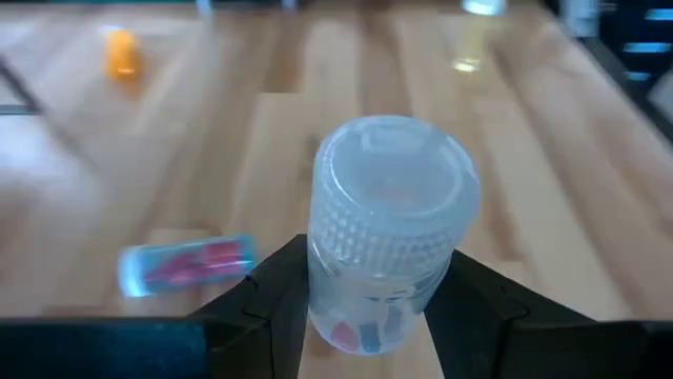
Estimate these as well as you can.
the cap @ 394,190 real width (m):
0.033
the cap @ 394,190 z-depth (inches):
2.6
